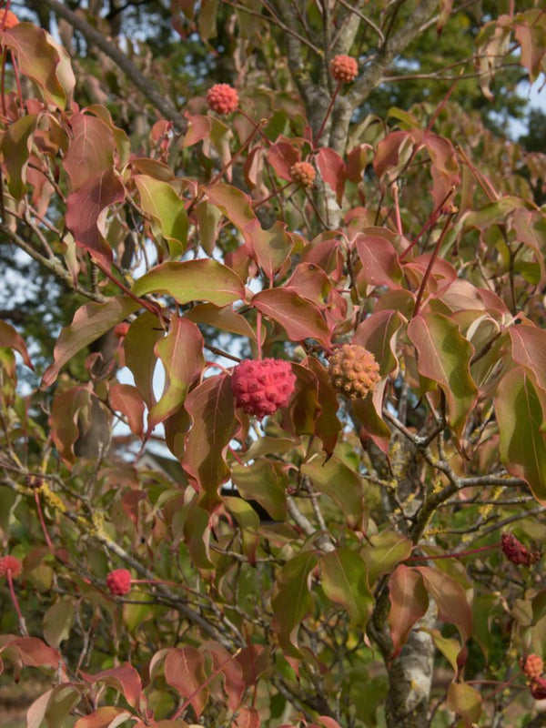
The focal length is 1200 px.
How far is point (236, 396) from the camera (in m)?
0.49
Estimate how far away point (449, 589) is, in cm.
61.8
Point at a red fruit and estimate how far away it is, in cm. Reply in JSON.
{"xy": [262, 386], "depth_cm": 48.4}
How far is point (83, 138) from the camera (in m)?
0.56
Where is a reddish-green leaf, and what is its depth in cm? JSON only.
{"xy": [209, 436], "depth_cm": 49.8}
